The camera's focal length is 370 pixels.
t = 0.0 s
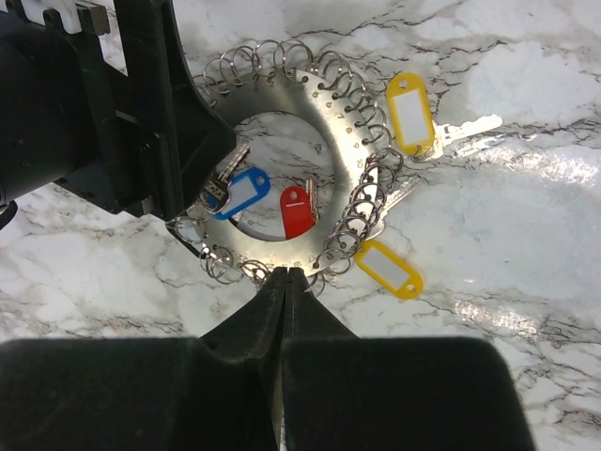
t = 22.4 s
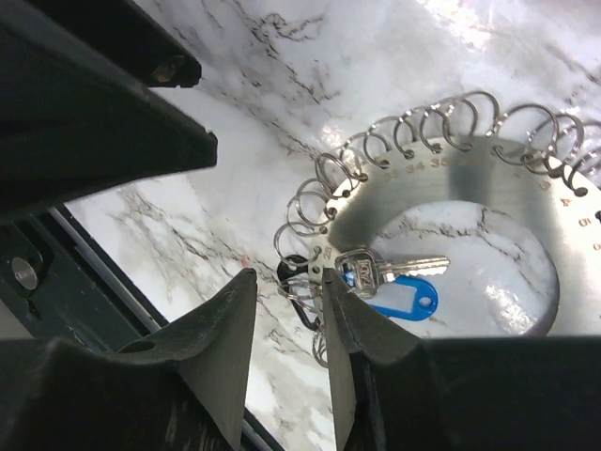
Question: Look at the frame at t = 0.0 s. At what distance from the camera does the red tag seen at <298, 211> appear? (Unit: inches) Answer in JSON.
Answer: {"estimate_in": 9.7}

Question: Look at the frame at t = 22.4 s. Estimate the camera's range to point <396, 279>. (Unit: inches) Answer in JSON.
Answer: {"estimate_in": 7.1}

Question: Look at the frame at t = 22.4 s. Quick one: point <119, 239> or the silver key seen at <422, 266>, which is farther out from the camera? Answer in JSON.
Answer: {"estimate": "point <119, 239>"}

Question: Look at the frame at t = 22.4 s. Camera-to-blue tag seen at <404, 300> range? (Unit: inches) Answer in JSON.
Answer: {"estimate_in": 7.2}

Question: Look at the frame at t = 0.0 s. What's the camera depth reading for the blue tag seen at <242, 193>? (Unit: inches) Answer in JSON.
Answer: {"estimate_in": 10.1}

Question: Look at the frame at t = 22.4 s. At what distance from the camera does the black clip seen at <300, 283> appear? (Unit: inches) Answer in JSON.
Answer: {"estimate_in": 8.2}

